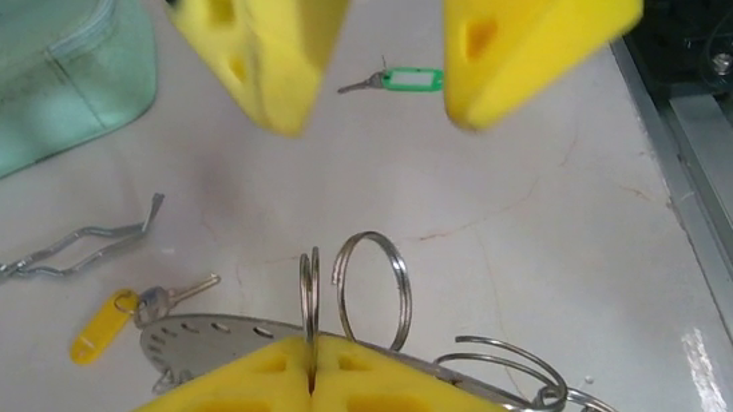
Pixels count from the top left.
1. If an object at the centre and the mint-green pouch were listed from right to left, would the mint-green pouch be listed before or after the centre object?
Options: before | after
after
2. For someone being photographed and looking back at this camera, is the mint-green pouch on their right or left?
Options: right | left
right
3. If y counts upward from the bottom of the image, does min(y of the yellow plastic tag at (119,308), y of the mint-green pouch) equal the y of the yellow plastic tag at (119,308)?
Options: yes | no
yes
